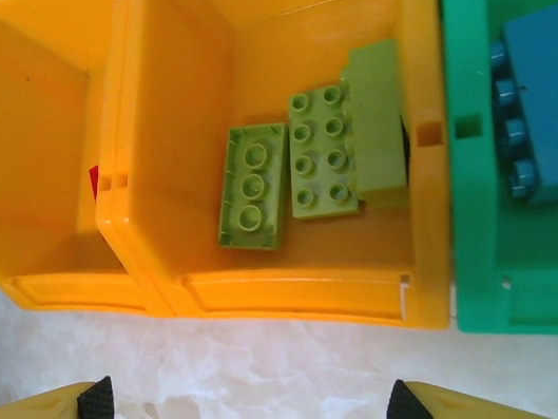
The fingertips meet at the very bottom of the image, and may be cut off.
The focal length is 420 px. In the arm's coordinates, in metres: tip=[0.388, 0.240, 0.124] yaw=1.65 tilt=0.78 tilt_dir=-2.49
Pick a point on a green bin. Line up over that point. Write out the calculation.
Green bin: at (479, 264)
Spot straight below the gripper: (363, 359)
Offset right in the image ≈ 0.049 m
Offset up in the image ≈ 0.034 m
Image right, in the arm's axes = (cos(yaw), sin(yaw)) = (cos(1.65), sin(1.65)) = (-0.079, 0.997)
Image up, in the arm's axes = (-sin(yaw), cos(yaw)) = (-0.997, -0.079)
Move = offset right × image right + offset up × image up = 0.049 × (-0.079, 0.997) + 0.034 × (-0.997, -0.079) = (-0.038, 0.046) m
Target = tip + move = (0.388, 0.240) + (-0.038, 0.046) = (0.350, 0.286) m
Distance to move = √((-0.038)² + 0.046²) = 0.060 m
Lined up already (within 0.02 m)? 0.060 ≥ 0.02, so no
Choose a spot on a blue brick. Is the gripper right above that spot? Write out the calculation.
Blue brick: at (542, 99)
Spot straight below the gripper: (363, 359)
Offset right in the image ≈ 0.075 m
Offset up in the image ≈ 0.092 m
Image right, in the arm's axes = (cos(yaw), sin(yaw)) = (cos(1.65), sin(1.65)) = (-0.079, 0.997)
Image up, in the arm's axes = (-sin(yaw), cos(yaw)) = (-0.997, -0.079)
Move = offset right × image right + offset up × image up = 0.075 × (-0.079, 0.997) + 0.092 × (-0.997, -0.079) = (-0.098, 0.068) m
Target = tip + move = (0.388, 0.240) + (-0.098, 0.068) = (0.290, 0.308) m
Distance to move = √((-0.098)² + 0.068²) = 0.119 m
Lined up (within 0.02 m)? 0.119 ≥ 0.02, so no
